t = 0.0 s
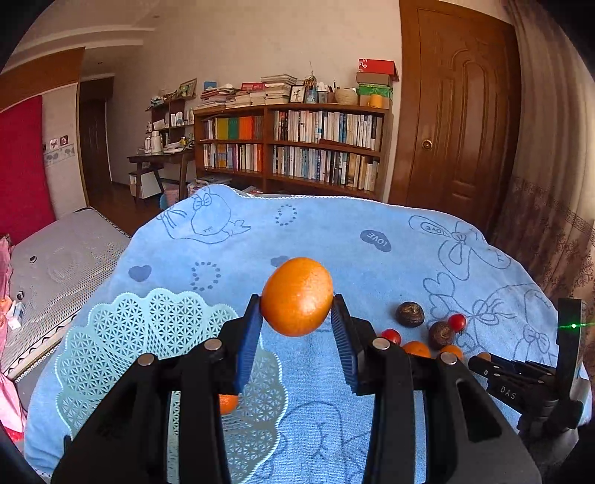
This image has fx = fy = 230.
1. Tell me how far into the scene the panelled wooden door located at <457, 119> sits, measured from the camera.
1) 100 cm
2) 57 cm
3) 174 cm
1) 100 cm
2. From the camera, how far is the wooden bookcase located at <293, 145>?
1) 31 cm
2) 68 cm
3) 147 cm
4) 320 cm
3) 147 cm
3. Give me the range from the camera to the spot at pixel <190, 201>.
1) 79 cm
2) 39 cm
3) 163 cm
2) 39 cm
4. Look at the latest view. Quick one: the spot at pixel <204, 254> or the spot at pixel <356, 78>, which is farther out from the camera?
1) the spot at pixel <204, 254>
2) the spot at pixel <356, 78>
2) the spot at pixel <356, 78>
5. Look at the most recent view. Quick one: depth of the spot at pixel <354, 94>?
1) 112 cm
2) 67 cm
1) 112 cm
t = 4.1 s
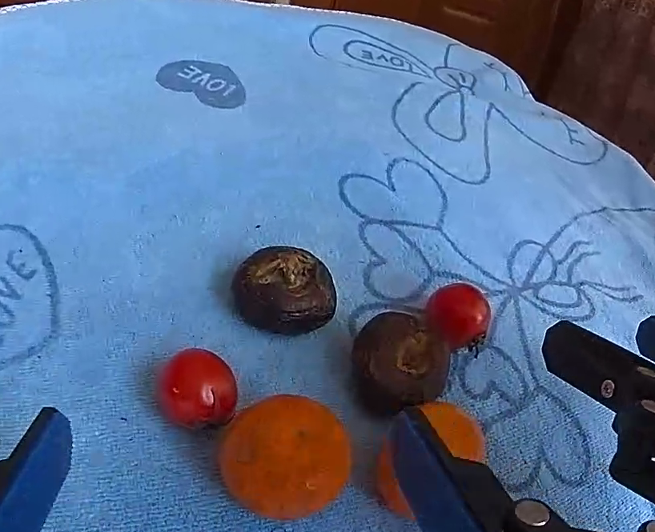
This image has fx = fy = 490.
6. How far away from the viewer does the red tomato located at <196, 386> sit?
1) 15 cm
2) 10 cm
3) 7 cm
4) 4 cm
1) 15 cm
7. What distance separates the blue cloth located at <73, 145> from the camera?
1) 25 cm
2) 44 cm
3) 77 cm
1) 25 cm
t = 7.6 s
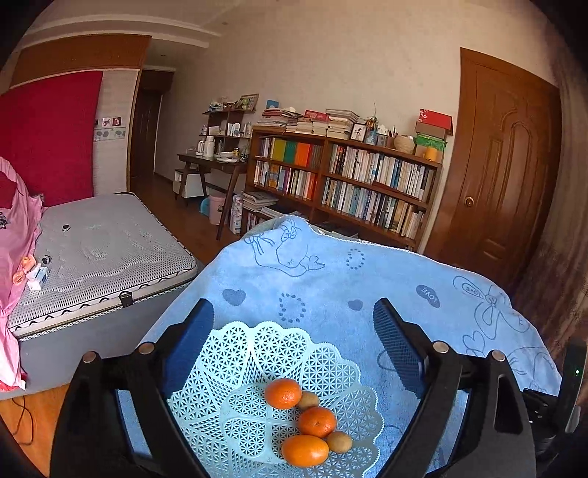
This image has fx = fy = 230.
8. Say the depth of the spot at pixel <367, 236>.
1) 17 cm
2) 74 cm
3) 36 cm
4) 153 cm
4) 153 cm
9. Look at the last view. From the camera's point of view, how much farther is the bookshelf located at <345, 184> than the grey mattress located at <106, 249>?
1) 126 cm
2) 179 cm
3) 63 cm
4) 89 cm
3) 63 cm
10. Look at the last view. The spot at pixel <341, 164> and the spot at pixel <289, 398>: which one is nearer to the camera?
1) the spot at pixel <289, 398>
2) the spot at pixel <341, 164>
1) the spot at pixel <289, 398>
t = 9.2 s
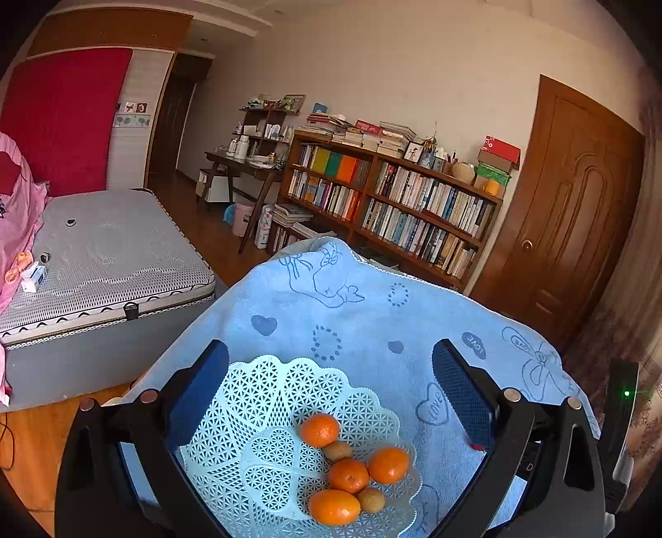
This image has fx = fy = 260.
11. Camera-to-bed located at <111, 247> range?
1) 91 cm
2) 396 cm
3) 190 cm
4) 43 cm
1) 91 cm
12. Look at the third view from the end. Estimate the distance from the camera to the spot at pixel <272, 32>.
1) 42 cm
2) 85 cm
1) 42 cm
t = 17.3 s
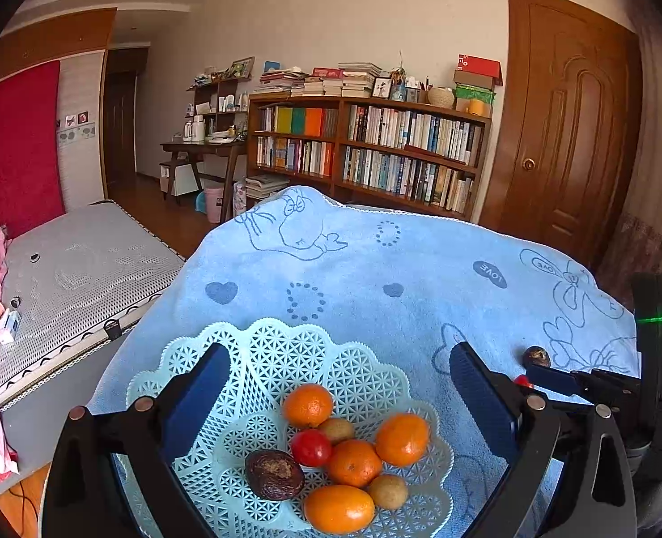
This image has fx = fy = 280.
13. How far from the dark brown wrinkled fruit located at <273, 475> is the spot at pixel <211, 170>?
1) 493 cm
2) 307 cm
2) 307 cm
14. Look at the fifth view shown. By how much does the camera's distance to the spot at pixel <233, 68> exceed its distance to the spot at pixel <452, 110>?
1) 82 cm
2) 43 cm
1) 82 cm
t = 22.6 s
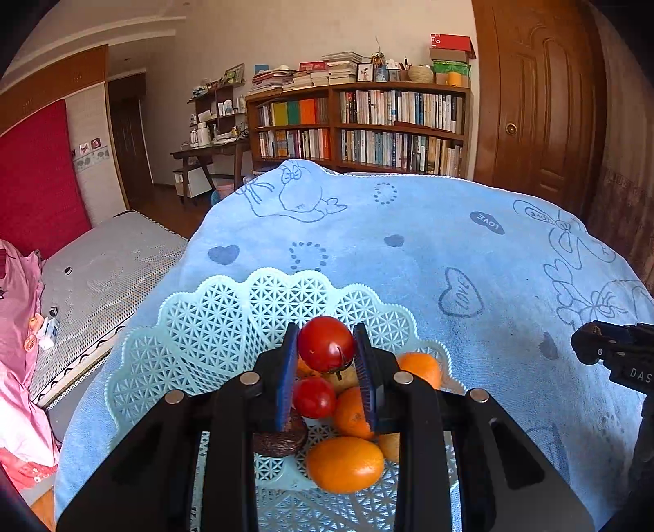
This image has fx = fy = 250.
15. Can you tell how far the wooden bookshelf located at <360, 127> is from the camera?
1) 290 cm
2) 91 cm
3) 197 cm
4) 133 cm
4) 133 cm
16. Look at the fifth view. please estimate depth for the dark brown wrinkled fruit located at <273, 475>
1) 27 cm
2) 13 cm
2) 13 cm
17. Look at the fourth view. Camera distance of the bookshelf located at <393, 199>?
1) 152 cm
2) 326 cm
1) 152 cm
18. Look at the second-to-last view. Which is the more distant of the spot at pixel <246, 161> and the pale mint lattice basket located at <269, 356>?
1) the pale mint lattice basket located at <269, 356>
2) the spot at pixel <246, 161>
2) the spot at pixel <246, 161>
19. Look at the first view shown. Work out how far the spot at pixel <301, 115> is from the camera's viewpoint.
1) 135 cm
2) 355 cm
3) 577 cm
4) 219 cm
1) 135 cm
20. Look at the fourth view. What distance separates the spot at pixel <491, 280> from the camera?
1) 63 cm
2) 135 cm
2) 135 cm
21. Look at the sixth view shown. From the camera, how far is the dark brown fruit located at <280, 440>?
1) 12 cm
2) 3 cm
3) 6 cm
1) 12 cm
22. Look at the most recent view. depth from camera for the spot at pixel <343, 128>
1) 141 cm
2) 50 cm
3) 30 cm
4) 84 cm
1) 141 cm
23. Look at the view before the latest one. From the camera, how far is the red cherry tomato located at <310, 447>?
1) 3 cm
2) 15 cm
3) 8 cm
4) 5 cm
2) 15 cm
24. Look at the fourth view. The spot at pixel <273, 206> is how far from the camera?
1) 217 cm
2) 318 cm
1) 217 cm
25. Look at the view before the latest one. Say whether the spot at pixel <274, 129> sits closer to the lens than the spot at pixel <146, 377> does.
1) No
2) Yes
1) No
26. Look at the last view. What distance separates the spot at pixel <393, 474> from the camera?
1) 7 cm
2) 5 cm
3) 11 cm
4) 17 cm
3) 11 cm
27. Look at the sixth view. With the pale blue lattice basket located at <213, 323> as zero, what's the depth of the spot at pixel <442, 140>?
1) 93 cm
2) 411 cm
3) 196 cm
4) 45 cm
1) 93 cm
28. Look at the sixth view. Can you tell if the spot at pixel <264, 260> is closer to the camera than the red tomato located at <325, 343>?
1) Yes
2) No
2) No
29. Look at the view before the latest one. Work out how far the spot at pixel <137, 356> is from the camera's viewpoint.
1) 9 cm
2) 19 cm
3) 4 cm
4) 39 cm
2) 19 cm
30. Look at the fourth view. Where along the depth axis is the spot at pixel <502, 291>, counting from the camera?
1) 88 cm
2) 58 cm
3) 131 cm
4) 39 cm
3) 131 cm
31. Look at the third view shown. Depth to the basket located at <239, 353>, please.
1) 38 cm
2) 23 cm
2) 23 cm
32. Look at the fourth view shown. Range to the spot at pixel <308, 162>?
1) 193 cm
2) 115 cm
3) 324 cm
1) 193 cm
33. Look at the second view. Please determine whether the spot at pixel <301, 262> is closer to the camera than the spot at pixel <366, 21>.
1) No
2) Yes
2) Yes
